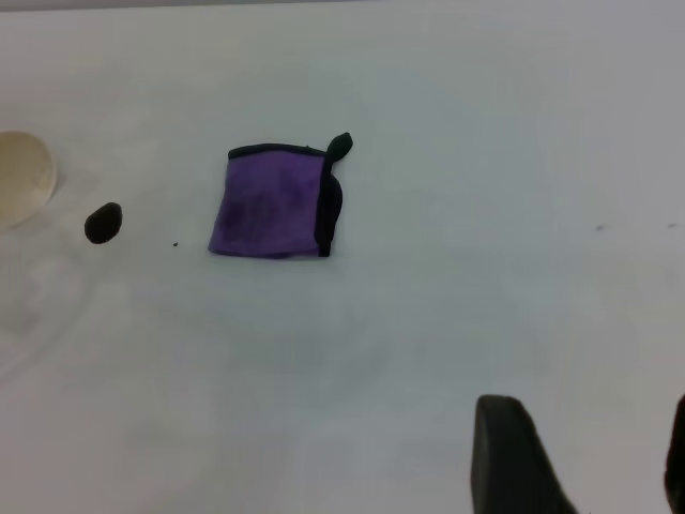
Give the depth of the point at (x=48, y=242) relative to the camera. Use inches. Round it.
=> 24 in or so.
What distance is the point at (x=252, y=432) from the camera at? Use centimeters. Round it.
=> 49 cm.
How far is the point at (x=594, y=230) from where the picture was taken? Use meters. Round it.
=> 0.56 m from the camera.
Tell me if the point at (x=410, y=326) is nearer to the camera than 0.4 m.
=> no
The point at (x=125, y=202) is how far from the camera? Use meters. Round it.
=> Roughly 0.62 m from the viewpoint.
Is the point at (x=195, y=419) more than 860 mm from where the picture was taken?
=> no
